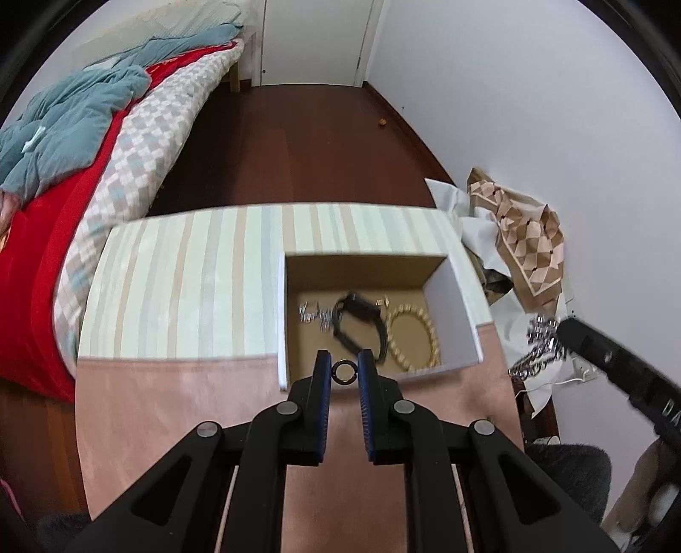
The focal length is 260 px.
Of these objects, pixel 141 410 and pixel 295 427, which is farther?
pixel 141 410

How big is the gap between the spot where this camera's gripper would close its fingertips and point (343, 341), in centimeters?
13.3

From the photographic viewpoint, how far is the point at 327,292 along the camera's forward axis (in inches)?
11.71

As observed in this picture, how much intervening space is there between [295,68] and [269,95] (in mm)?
381

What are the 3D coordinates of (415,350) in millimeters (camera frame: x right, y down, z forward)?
(82, 70, 282)

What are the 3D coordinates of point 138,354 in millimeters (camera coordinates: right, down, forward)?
(-231, 74, 222)

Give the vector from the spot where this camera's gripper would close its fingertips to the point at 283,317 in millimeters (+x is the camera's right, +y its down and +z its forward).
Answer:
(-47, -12, 72)

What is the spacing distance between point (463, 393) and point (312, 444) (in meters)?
0.261

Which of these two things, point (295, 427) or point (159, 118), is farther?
point (159, 118)

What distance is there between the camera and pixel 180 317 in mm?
254

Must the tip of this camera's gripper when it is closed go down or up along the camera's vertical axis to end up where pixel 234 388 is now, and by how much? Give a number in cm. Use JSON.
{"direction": "down", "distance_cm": 6.5}

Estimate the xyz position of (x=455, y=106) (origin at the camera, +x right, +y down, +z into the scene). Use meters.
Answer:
(0.523, -0.847, 0.910)

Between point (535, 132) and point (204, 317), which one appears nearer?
point (204, 317)

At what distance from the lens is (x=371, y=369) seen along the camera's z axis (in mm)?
104

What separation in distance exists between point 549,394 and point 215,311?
86.1 centimetres

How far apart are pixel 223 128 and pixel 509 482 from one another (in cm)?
166.5

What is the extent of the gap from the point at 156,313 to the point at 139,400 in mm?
105

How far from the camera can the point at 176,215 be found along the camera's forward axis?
317 mm

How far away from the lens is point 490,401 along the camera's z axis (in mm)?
265

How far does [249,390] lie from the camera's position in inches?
9.23

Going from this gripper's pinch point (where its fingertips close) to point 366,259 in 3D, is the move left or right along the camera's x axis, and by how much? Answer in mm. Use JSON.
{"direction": "right", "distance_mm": 24}

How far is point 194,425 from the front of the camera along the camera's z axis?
0.671 ft

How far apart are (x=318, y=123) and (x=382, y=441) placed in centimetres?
161.4

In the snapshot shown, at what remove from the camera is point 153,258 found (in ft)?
0.915

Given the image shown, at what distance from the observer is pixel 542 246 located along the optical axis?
59.2 cm

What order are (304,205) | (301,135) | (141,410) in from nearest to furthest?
(141,410)
(304,205)
(301,135)

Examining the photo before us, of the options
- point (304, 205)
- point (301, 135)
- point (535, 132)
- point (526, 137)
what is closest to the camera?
point (304, 205)
